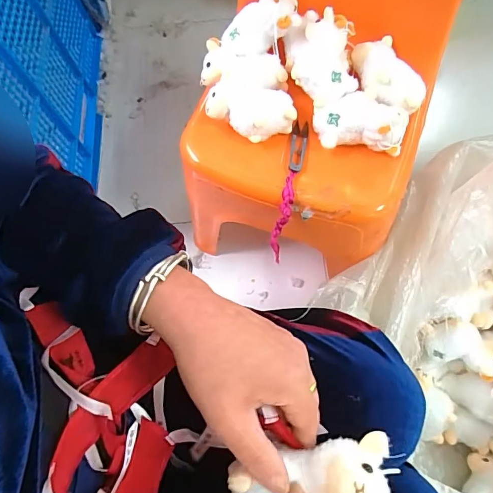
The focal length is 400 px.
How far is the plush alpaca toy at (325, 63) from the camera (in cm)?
56.8
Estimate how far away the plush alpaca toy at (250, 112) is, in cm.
56.0
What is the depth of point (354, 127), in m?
0.53
